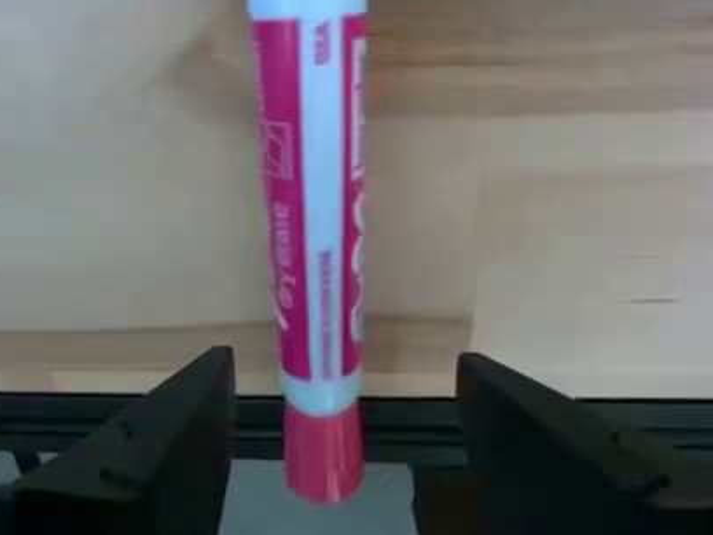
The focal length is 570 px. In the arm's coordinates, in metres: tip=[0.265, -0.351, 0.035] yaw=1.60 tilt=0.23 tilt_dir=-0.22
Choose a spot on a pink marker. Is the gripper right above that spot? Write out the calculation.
Pink marker: pixel (311, 219)
Where the gripper would land: (352, 374)
Gap right in the image ≈ -0.008 m
Gap up in the image ≈ 0.033 m
Image right, in the arm's axes = (cos(yaw), sin(yaw)) = (cos(1.60), sin(1.60)) = (-0.029, 1.000)
Image up, in the arm's axes = (-sin(yaw), cos(yaw)) = (-1.000, -0.029)
Move = gap right * image right + gap up * image up = -0.008 * (-0.029, 1.000) + 0.033 * (-1.000, -0.029) = (-0.033, -0.009) m
New position = tip + move = (0.265, -0.351) + (-0.033, -0.009) = (0.232, -0.360) m
Distance to move = sqrt((-0.033)^2 + (-0.009)^2) = 0.034 m
Lined up (within 0.02 m)? 0.034 >= 0.02, so no
